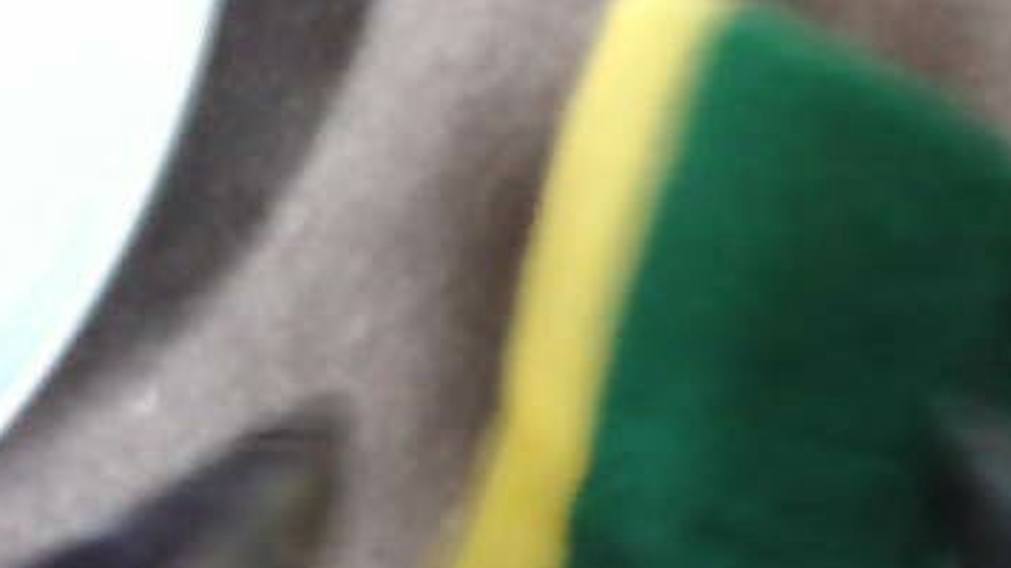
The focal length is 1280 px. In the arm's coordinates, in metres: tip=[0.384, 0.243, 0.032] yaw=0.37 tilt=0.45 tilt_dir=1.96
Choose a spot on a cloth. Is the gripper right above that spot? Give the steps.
Cloth: pixel (779, 492)
Spot straight below the gripper: (643, 422)
Gap right in the picture ≈ 0.014 m
Gap up in the picture ≈ -0.006 m
Picture right, in the arm's axes = (cos(yaw), sin(yaw)) = (cos(0.37), sin(0.37)) = (0.932, 0.362)
Picture up, in the arm's axes = (-sin(yaw), cos(yaw)) = (-0.362, 0.932)
Move = gap right × picture right + gap up × picture up = 0.014 × (0.932, 0.362) + (-0.006) × (-0.362, 0.932) = (0.015, -0.001) m
Goal = tip + move = (0.384, 0.243) + (0.015, -0.001) = (0.399, 0.242) m
Distance to move = √(0.015² + (-0.001)²) = 0.015 m
Lined up (within 0.02 m)? 0.015 < 0.02, so yes
